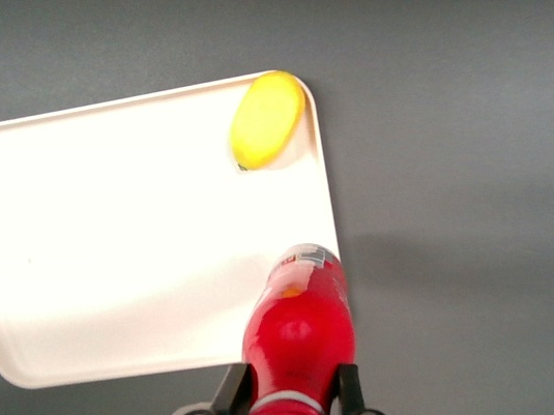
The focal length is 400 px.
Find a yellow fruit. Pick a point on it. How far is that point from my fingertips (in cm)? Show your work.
Where the fingertips would meet: at (288, 386), depth ≈ 15.5 cm
Yellow fruit: at (270, 109), depth ≈ 31.6 cm
Ahead = object depth - fingertip depth = 31.6 - 15.5 = 16.1 cm
Right of the fingertips ≈ -2.4 cm
Down from the fingertips ≈ -16.4 cm
Total distance = √(ahead² + right² + down²) = √(16.1² + (-2.4)² + (-16.4)²) = 23.1 cm
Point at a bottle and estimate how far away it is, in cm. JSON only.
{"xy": [300, 333], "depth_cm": 15.7}
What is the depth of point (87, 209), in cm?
38.8
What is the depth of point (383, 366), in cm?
42.5
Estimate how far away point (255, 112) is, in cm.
31.7
